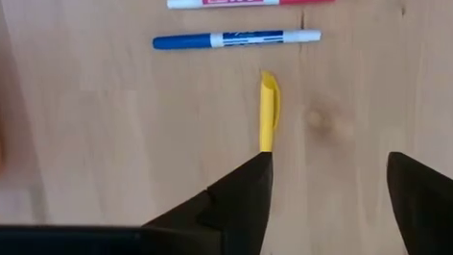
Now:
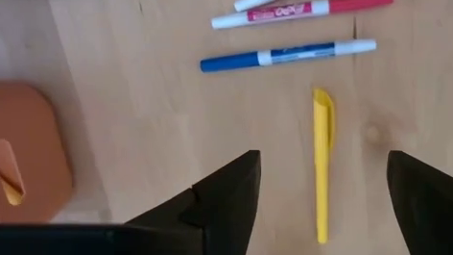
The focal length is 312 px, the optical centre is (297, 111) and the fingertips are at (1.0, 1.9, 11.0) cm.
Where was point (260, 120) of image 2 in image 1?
[209, 100]
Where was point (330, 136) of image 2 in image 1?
[275, 119]
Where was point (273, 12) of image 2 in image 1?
out of view
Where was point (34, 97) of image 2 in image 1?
out of view
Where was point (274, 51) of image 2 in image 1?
[226, 34]
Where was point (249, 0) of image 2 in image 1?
out of view
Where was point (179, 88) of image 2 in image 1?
[130, 63]
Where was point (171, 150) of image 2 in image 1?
[116, 126]
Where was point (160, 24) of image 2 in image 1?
out of view
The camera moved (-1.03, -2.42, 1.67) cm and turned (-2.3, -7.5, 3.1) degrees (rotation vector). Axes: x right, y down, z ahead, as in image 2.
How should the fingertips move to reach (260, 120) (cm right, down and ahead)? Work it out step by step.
Match in image 1: (209, 100)
Lens distortion: small
Corrected for the turn = (209, 100) rotated by (2.3, 7.5, -3.1) degrees = (251, 91)
Disparity in y = 91 - 120 = -29 px
Pixels from centre = 91 - 111 = -20 px
Depth = (focal length · move down - pixels from centre · move ahead) / disparity = (312 · (-2.42) - (-20) · 1.67) / (-29) = (-755.04 - (-33.4)) / (-29) = -721.64 / (-29) = 24.9 cm
Right of the camera = (x - centre x) · depth / focal length = (260 - 297) · 24.9 / 312 = -3.0 cm
Down from the camera = (y - centre y) · depth / focal length = (120 - 111) · 24.9 / 312 = 0.7 cm
From the fingertips = (right, down, depth) - fingertips = (-3.0, 0.7, 24.9) - (1.0, 1.9, 11.0) = (-4.0, -1.2, 13.9) cm
Would closing now pinch that exact spot? no
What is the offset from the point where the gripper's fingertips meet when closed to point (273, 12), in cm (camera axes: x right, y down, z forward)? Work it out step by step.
Match in image 1: out of view, so can't triangulate
Estimated depth ≈ 22.5 cm
Right of the camera = (x - centre x) · depth / focal length = (273 - 297) · 22.5 / 312 = -1.7 cm
Down from the camera = (y - centre y) · depth / focal length = (12 - 111) · 22.5 / 312 = -7.1 cm
From the fingertips = (right, down, depth) - fingertips = (-1.7, -7.1, 22.5) - (1.0, 1.9, 11.0) = (-2.7, -9.0, 11.5) cm
Would closing now pinch that exact spot? no
